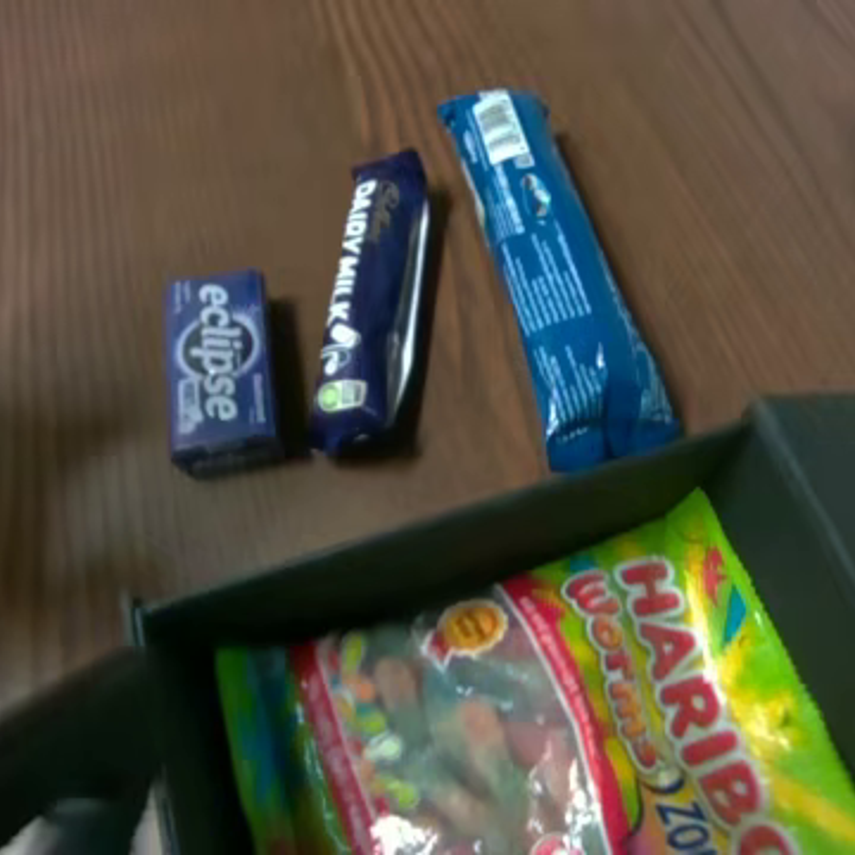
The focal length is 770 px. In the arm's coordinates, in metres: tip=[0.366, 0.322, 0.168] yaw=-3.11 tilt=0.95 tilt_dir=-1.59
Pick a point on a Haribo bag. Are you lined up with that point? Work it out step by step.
Haribo bag: at (578, 716)
Going straight down, the gripper lands at: (472, 800)
Error right in the image ≈ 0.032 m
Error up in the image ≈ 0.023 m
Image right, in the arm's axes = (cos(yaw), sin(yaw)) = (cos(-3.11), sin(-3.11)) = (-1.000, -0.032)
Image up, in the arm's axes = (-sin(yaw), cos(yaw)) = (0.032, -1.000)
Move = error right × image right + error up × image up = 0.032 × (-1.000, -0.032) + 0.023 × (0.032, -1.000) = (-0.031, -0.024) m
Target = tip + move = (0.366, 0.322) + (-0.031, -0.024) = (0.335, 0.298) m
Length of the move = √((-0.031)² + (-0.024)²) = 0.039 m
Lined up (within 0.02 m)? 0.039 ≥ 0.02, so no
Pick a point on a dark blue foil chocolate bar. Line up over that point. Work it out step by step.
Dark blue foil chocolate bar: at (378, 276)
Going straight down, the gripper lands at: (472, 800)
Error right in the image ≈ -0.042 m
Error up in the image ≈ 0.188 m
Image right, in the arm's axes = (cos(yaw), sin(yaw)) = (cos(-3.11), sin(-3.11)) = (-1.000, -0.032)
Image up, in the arm's axes = (-sin(yaw), cos(yaw)) = (0.032, -1.000)
Move = error right × image right + error up × image up = -0.042 × (-1.000, -0.032) + 0.188 × (0.032, -1.000) = (0.048, -0.187) m
Target = tip + move = (0.366, 0.322) + (0.048, -0.187) = (0.414, 0.135) m
Length of the move = √(0.048² + (-0.187)²) = 0.193 m
Lined up before the move (within 0.02 m)? 0.193 ≥ 0.02, so no
